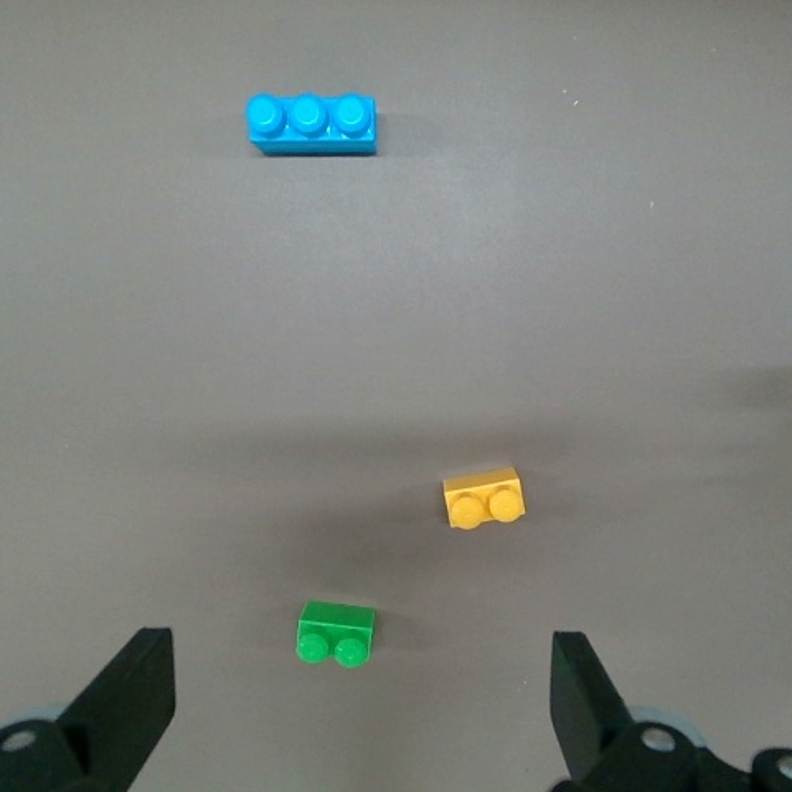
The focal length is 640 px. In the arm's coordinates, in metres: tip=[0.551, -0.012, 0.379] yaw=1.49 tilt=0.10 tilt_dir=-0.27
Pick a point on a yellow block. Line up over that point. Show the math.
Yellow block: pixel (484, 497)
Spot straight below the gripper: (402, 393)
Error right in the picture ~ 0.066 m
Error up in the picture ~ -0.078 m
Picture right, in the arm's axes = (cos(yaw), sin(yaw)) = (cos(1.49), sin(1.49)) = (0.081, 0.997)
Picture up, in the arm's axes = (-sin(yaw), cos(yaw)) = (-0.997, 0.081)
Move = error right * picture right + error up * picture up = 0.066 * (0.081, 0.997) + (-0.078) * (-0.997, 0.081) = (0.083, 0.059) m
Target = tip + move = (0.551, -0.012) + (0.083, 0.059) = (0.634, 0.047) m
Length of the move = sqrt(0.083**2 + 0.059**2) = 0.102 m
Already lined up (within 0.02 m)? 0.102 >= 0.02, so no
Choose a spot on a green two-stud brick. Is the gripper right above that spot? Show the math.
Green two-stud brick: pixel (337, 631)
Spot straight below the gripper: (402, 393)
Error right in the picture ~ -0.058 m
Error up in the picture ~ -0.194 m
Picture right, in the arm's axes = (cos(yaw), sin(yaw)) = (cos(1.49), sin(1.49)) = (0.081, 0.997)
Picture up, in the arm's axes = (-sin(yaw), cos(yaw)) = (-0.997, 0.081)
Move = error right * picture right + error up * picture up = -0.058 * (0.081, 0.997) + (-0.194) * (-0.997, 0.081) = (0.189, -0.074) m
Target = tip + move = (0.551, -0.012) + (0.189, -0.074) = (0.740, -0.086) m
Length of the move = sqrt(0.189**2 + (-0.074)**2) = 0.203 m
Lined up (within 0.02 m)? 0.203 >= 0.02, so no
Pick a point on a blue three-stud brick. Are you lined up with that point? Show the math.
Blue three-stud brick: pixel (314, 124)
Spot straight below the gripper: (402, 393)
Error right in the picture ~ -0.059 m
Error up in the picture ~ 0.208 m
Picture right, in the arm's axes = (cos(yaw), sin(yaw)) = (cos(1.49), sin(1.49)) = (0.081, 0.997)
Picture up, in the arm's axes = (-sin(yaw), cos(yaw)) = (-0.997, 0.081)
Move = error right * picture right + error up * picture up = -0.059 * (0.081, 0.997) + 0.208 * (-0.997, 0.081) = (-0.212, -0.042) m
Target = tip + move = (0.551, -0.012) + (-0.212, -0.042) = (0.339, -0.054) m
Length of the move = sqrt((-0.212)**2 + (-0.042)**2) = 0.216 m
Lined up (within 0.02 m)? 0.216 >= 0.02, so no
